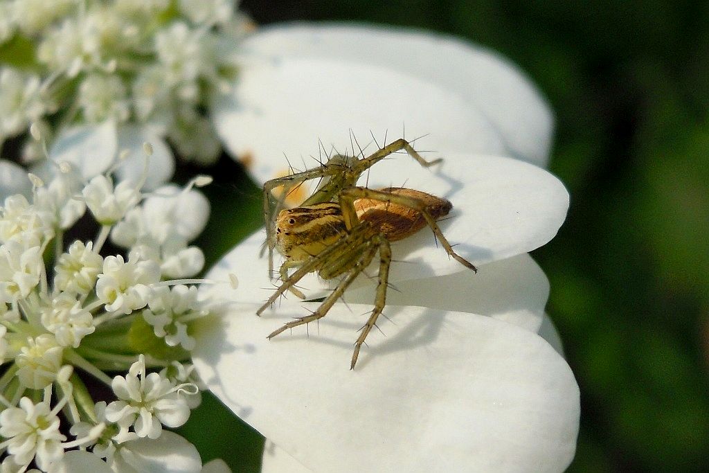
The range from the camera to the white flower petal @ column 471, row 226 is 4.7 cm.
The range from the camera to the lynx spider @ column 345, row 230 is 4.8 cm.
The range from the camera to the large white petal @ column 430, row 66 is 6.2 cm.
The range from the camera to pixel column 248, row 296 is 4.9 cm.
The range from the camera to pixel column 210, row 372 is 4.8 cm.
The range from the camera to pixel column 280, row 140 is 6.0 cm.
